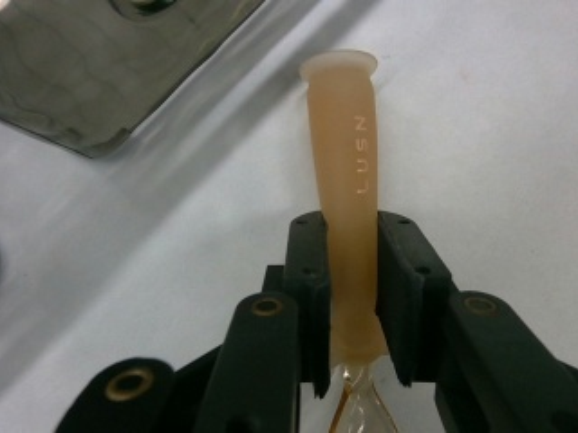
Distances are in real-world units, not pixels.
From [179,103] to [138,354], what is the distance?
2.80 inches

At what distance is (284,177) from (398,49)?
0.052 meters

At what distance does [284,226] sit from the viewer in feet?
0.364

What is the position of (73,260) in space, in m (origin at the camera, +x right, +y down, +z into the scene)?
(-0.059, 0.012, 0.112)

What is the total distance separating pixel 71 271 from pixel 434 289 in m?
0.096

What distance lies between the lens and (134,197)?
0.371ft

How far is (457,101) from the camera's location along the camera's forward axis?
113mm

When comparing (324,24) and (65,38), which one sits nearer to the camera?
(65,38)

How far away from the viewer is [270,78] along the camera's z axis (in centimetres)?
11.5

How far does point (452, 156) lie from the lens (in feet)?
0.365

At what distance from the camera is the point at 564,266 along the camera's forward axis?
107 millimetres

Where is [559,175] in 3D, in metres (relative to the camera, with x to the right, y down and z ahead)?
(0.080, -0.012, 0.110)

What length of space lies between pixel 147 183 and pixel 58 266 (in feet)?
0.108

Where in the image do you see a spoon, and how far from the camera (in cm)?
(344, 170), 8.4 cm

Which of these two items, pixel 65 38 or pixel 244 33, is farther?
pixel 244 33

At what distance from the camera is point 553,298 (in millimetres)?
106

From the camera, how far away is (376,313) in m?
0.086

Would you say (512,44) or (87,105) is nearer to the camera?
(87,105)
